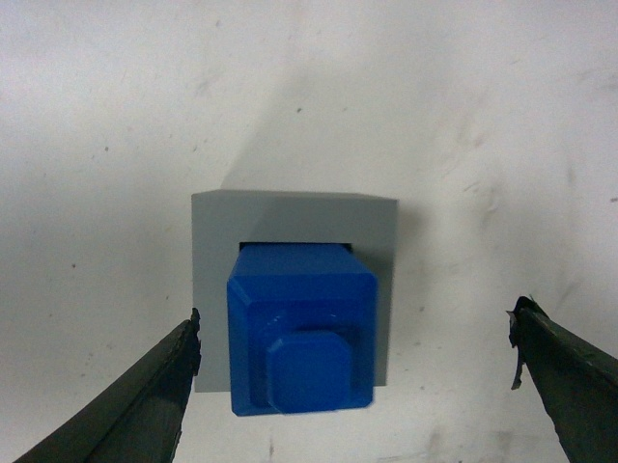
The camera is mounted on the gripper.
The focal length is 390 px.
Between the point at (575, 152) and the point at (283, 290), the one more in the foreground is the point at (283, 290).
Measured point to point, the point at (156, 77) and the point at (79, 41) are 0.043 metres apart.
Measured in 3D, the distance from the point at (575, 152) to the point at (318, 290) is 0.248 metres.
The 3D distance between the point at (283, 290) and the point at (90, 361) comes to 0.192 metres.
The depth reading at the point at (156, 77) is 0.217 metres.
